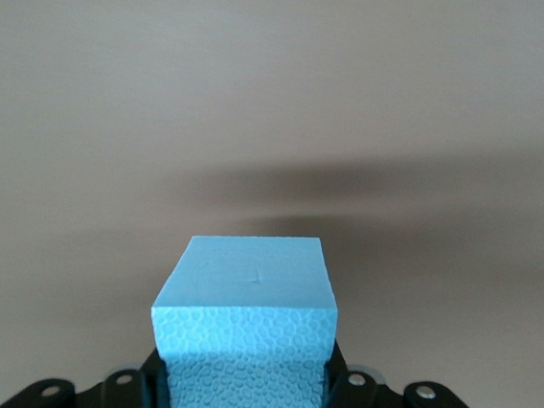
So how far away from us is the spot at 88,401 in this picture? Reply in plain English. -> Close to 11.0cm.
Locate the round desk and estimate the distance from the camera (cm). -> I don't see the round desk anywhere in the frame.
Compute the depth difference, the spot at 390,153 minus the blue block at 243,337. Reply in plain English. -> Estimated 16.3cm.
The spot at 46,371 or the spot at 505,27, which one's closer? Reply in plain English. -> Pretty sure it's the spot at 505,27.
